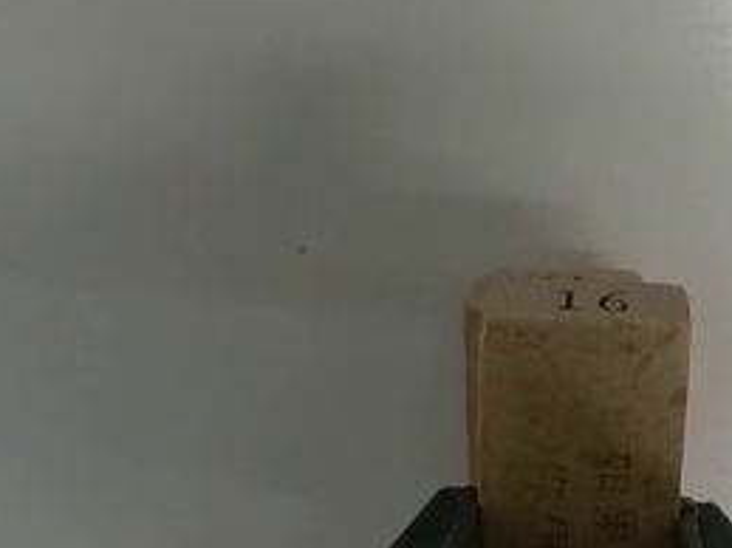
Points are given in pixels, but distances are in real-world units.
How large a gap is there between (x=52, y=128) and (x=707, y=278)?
0.107 m

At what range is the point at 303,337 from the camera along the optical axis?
0.192 metres

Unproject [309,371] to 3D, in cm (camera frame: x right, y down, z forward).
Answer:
(-0.9, 1.7, 19.3)

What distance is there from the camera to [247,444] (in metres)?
0.200

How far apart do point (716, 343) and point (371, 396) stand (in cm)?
5.9

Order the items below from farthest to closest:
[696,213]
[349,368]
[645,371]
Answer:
[349,368]
[696,213]
[645,371]

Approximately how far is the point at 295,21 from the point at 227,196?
30mm

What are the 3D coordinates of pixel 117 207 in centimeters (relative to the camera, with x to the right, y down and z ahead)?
(-3.9, -1.0, 19.3)

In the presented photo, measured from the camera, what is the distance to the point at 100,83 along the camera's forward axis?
188 millimetres

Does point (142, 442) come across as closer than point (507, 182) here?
No

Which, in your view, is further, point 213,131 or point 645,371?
point 213,131

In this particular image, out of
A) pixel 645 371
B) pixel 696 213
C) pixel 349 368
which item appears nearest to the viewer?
pixel 645 371

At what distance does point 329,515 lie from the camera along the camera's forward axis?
0.658 feet

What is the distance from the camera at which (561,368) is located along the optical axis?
12.6 cm

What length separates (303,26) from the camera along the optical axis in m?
0.178

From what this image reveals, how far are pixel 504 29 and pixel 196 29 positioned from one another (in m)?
0.047

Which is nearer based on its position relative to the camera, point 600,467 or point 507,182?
point 600,467

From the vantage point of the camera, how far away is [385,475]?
19.6 centimetres

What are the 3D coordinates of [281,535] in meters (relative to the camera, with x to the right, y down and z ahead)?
(-0.015, 0.047, 0.204)

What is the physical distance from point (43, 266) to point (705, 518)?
122 mm

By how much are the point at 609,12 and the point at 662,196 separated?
0.029 metres

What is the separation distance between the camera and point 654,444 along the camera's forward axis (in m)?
0.126

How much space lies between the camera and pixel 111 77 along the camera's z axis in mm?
187
